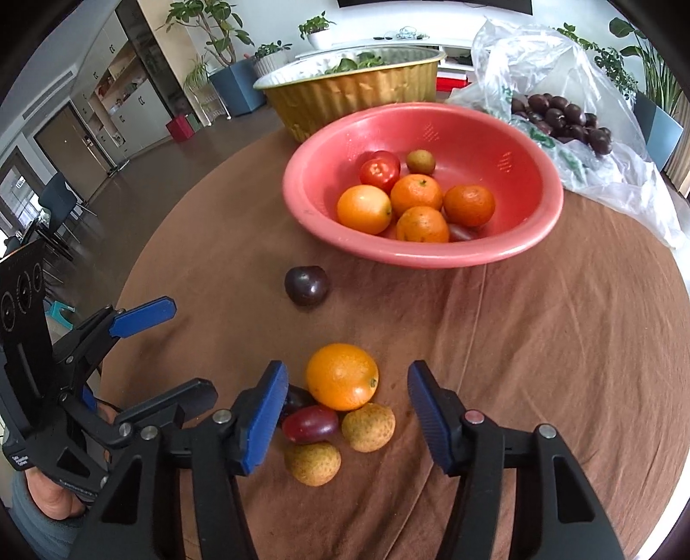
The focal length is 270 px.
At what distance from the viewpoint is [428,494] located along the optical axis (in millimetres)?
108

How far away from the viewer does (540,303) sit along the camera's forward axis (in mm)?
143

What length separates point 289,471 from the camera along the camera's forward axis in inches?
4.40

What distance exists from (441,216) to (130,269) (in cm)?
175.3

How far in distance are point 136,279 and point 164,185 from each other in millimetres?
2029

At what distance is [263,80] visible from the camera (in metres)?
0.25

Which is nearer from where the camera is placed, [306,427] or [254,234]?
[306,427]

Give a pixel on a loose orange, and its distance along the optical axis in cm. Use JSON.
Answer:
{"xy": [342, 377], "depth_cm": 12.1}

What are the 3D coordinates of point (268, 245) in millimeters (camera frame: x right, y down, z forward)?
(-68, -47, 219)

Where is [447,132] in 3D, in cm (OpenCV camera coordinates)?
(9.5, -15.6, 19.8)

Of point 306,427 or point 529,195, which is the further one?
point 529,195

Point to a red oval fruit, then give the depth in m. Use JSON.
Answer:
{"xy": [311, 424], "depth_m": 0.114}

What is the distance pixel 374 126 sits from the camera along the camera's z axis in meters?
0.21

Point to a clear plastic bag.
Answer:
(604,172)

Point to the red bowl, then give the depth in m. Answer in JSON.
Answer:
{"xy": [431, 258], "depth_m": 0.110}

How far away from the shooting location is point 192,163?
5.369 feet

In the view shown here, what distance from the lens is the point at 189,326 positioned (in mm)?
197

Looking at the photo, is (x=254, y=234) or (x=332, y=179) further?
(x=254, y=234)

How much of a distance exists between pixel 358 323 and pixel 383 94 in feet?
0.72

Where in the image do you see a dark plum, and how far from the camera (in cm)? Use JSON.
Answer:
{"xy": [307, 285], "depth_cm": 16.7}

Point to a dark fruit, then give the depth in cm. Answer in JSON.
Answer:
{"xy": [296, 398], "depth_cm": 13.1}

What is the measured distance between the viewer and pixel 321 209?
17.7cm

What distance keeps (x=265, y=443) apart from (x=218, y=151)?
2.11 m
